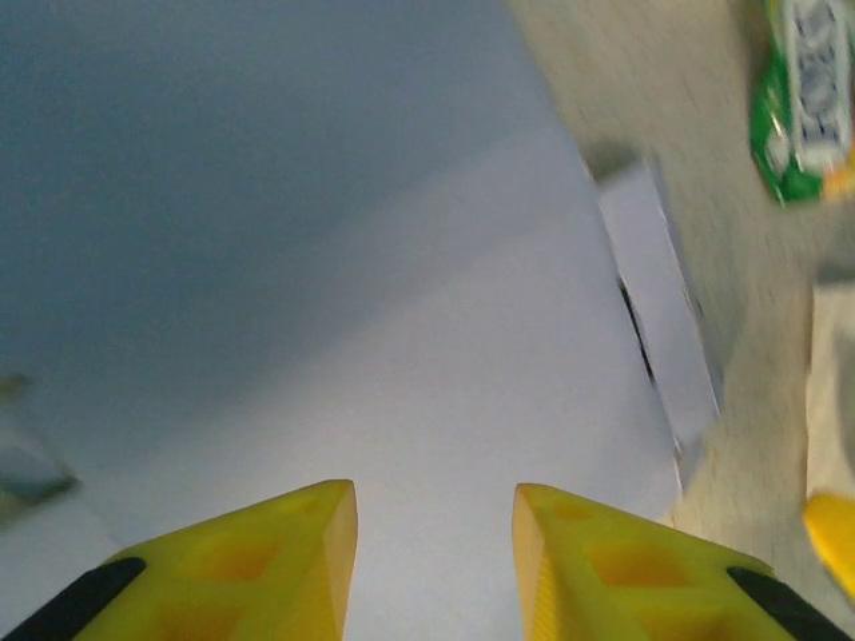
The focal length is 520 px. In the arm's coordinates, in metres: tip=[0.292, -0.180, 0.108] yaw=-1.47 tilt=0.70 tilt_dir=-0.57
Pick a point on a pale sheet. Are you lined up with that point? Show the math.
Pale sheet: pixel (402, 335)
Where the gripper would land, going straight down: (304, 433)
Offset right in the image: about 0.037 m
Offset up in the image: about 0.034 m
Image right, in the arm's axes = (cos(yaw), sin(yaw)) = (cos(-1.47), sin(-1.47)) = (0.101, -0.995)
Image up, in the arm's axes = (-sin(yaw), cos(yaw)) = (0.995, 0.101)
Move = offset right * image right + offset up * image up = 0.037 * (0.101, -0.995) + 0.034 * (0.995, 0.101) = (0.038, -0.033) m
Goal = tip + move = (0.292, -0.180) + (0.038, -0.033) = (0.330, -0.213) m
Length of the move = sqrt(0.038^2 + (-0.033)^2) = 0.050 m
Lined up (within 0.02 m)? 0.050 >= 0.02, so no
